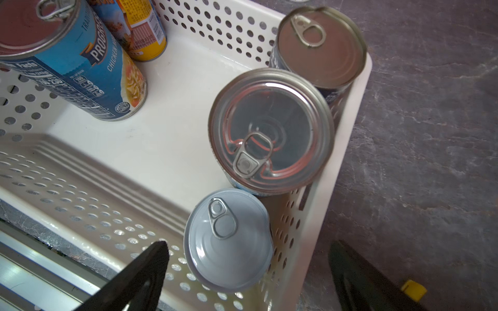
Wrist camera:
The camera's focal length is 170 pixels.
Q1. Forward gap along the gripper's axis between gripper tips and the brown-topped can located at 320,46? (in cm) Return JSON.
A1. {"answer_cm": 10.1}

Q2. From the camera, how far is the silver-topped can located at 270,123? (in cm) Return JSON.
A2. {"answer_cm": 12.4}

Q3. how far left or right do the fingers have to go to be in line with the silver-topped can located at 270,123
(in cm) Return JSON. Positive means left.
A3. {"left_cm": -1.7}

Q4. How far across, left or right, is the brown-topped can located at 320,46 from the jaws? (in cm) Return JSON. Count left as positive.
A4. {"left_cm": -6.0}

